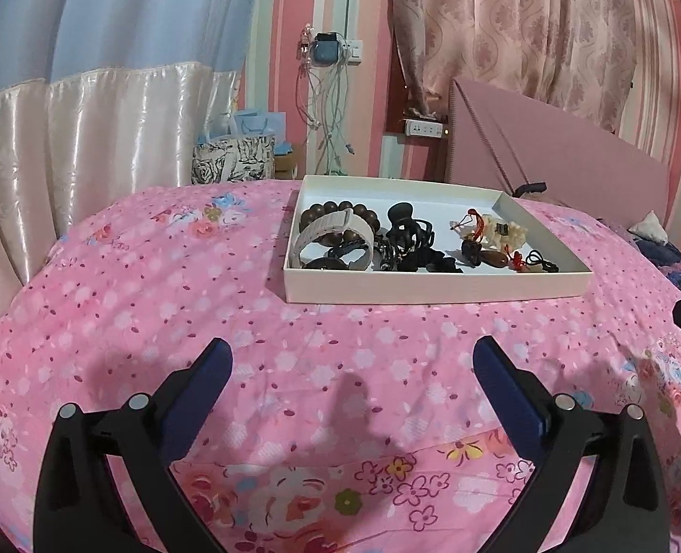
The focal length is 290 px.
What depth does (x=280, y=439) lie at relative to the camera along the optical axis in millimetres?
142

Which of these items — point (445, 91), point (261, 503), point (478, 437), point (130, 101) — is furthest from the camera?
point (445, 91)

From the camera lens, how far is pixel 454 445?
0.460ft

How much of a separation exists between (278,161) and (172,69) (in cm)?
44.0

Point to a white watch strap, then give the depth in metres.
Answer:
(317, 230), 0.212 metres

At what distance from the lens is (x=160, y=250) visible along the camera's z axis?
0.272m

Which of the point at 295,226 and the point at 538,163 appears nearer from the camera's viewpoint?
the point at 295,226

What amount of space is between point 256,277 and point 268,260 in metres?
0.031

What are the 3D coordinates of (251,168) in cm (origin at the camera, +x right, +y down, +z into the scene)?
(-22.1, -26.3, 67.1)

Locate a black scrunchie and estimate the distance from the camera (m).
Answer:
(426, 262), 0.279 m

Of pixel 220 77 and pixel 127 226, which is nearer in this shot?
pixel 127 226

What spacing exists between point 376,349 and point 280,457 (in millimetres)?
100

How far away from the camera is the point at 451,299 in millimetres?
242

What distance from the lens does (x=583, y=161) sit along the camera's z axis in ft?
3.160

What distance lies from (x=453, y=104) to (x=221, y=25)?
82.1 cm

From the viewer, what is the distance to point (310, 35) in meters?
0.776

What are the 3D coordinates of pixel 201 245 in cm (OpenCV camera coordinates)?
(-15.0, -3.2, 29.4)

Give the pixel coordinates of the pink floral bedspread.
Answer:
(137, 288)

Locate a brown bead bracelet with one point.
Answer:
(365, 214)

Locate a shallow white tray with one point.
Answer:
[436,288]

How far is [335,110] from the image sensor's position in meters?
0.961

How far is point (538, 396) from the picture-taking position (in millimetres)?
65
